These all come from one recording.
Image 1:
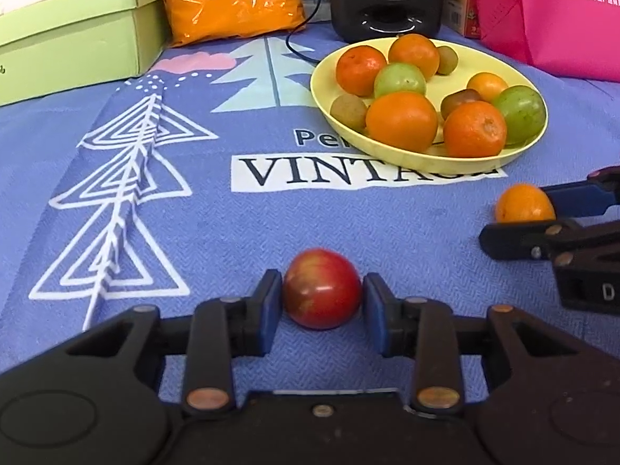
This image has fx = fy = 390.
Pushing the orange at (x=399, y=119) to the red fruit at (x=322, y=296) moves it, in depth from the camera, closer
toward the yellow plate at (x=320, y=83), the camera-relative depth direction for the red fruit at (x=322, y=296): farther
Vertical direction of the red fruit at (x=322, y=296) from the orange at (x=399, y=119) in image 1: down
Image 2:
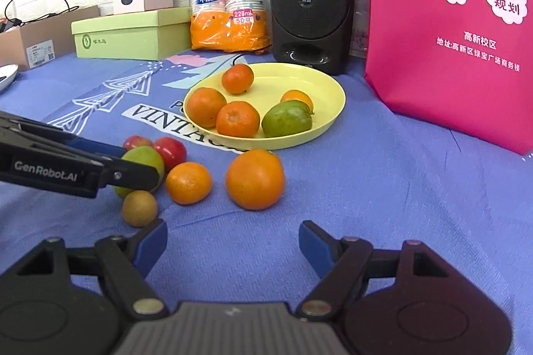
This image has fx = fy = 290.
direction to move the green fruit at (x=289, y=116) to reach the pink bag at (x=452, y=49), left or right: right
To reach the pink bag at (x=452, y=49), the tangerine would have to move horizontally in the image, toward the right.
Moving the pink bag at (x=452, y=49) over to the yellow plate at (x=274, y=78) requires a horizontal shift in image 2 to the left.
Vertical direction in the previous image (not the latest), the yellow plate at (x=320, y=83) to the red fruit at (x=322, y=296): down.
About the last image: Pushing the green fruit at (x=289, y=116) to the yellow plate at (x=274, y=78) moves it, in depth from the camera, farther
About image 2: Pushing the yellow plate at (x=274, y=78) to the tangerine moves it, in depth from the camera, closer
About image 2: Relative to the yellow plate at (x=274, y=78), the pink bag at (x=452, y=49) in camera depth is closer.
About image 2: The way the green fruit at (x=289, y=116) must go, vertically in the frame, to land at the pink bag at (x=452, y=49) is up.
